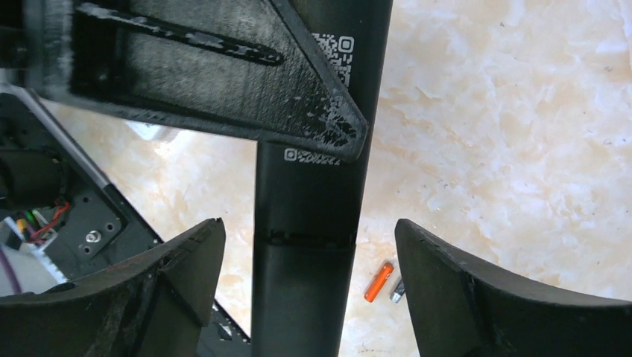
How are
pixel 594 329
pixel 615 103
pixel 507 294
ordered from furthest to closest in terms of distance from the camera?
pixel 615 103 > pixel 507 294 > pixel 594 329

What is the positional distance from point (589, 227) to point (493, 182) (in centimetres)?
9.8

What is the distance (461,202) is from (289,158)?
0.835ft

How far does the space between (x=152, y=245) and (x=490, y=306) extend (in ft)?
1.19

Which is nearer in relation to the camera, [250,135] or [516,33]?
[250,135]

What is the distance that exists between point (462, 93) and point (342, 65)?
9.67 inches

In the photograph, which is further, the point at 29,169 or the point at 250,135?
the point at 29,169

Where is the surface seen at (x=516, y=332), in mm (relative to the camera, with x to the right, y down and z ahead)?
(38, 29, 61)

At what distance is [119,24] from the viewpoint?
79 millimetres

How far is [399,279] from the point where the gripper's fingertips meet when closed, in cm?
21.3

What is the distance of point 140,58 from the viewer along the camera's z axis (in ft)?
0.28

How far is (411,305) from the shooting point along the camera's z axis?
0.12m

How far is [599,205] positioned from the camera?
0.975 ft

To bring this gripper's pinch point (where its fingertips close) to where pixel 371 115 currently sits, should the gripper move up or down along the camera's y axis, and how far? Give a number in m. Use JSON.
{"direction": "up", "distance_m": 0.042}

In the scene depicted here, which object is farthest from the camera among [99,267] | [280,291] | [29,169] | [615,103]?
[99,267]

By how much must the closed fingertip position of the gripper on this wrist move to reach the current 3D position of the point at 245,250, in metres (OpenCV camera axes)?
(-0.071, 0.054, 0.194)

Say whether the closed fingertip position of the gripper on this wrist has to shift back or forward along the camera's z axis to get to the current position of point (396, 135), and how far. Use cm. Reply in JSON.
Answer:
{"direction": "forward", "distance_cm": 16.4}

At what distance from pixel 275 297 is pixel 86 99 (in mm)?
92

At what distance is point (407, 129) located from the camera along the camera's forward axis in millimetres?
311

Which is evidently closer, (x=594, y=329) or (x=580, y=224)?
(x=594, y=329)

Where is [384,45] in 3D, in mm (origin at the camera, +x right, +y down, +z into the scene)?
(21, -42, 100)

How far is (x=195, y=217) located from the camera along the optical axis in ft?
1.14

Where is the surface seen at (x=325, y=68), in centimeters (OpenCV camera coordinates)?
(0.3, -3.1, 8.9)

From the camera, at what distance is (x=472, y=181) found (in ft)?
1.01

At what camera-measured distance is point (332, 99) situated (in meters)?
0.09

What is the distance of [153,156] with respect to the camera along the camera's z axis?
0.34 m

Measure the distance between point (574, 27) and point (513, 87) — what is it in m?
0.07
